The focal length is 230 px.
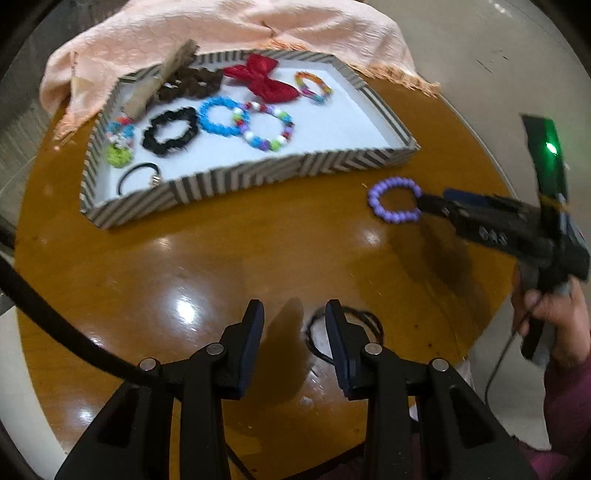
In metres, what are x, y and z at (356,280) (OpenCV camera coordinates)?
(0.049, 0.026, 0.178)

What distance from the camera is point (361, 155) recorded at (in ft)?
0.62

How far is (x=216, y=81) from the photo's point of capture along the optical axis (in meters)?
0.20

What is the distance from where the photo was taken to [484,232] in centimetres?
11.5

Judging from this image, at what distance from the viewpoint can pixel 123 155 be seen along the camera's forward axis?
156 millimetres

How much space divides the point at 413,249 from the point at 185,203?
0.21m

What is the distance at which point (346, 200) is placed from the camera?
0.20m

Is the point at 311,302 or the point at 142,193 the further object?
the point at 311,302

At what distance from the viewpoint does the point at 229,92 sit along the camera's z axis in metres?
0.23

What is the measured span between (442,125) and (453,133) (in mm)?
32

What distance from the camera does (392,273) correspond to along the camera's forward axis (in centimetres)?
18.8

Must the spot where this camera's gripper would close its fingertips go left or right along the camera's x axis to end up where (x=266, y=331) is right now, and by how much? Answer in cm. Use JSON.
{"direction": "left", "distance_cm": 2.1}

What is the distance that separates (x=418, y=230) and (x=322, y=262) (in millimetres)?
116

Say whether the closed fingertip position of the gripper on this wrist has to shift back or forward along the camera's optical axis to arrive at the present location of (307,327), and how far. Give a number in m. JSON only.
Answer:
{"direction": "forward", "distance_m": 0.027}

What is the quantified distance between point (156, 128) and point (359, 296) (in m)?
0.25

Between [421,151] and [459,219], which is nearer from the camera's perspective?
[459,219]

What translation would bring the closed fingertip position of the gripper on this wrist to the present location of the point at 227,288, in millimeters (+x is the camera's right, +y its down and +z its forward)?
(-49, -6, 25)

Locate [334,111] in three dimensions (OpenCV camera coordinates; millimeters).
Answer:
(48, -173, 248)

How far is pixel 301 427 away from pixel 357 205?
0.20m

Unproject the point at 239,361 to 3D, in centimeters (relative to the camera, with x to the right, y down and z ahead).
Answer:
(-2.0, 4.1, 7.4)

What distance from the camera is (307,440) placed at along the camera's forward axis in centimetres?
12.6

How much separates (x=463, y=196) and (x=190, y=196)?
0.874 ft

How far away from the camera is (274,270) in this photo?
16.7 cm

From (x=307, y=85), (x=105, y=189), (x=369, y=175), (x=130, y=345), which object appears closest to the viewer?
(x=130, y=345)

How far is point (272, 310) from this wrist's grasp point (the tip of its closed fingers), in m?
0.03

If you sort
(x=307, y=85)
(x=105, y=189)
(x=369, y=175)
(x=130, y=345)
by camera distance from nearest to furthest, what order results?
1. (x=130, y=345)
2. (x=105, y=189)
3. (x=369, y=175)
4. (x=307, y=85)
